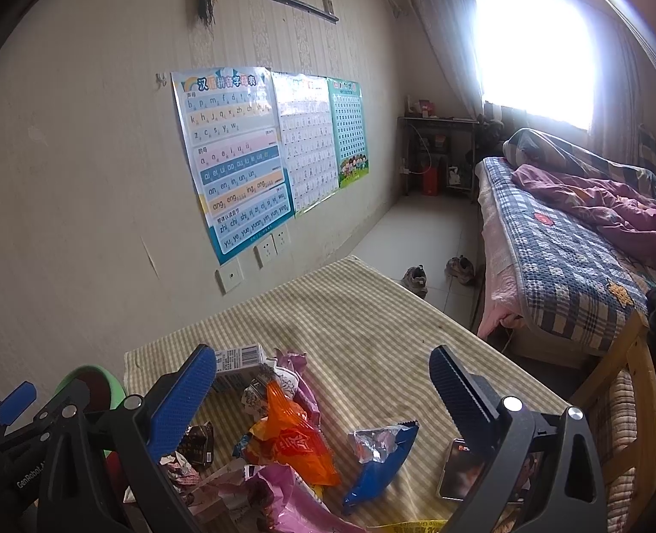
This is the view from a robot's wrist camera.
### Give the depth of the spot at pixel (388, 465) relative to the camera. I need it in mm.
193

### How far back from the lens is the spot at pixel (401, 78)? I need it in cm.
190.3

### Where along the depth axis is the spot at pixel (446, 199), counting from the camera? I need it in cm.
211.4

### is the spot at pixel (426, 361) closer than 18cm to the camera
no

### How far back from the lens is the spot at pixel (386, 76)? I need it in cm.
160.9

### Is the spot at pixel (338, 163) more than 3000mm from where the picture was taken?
no

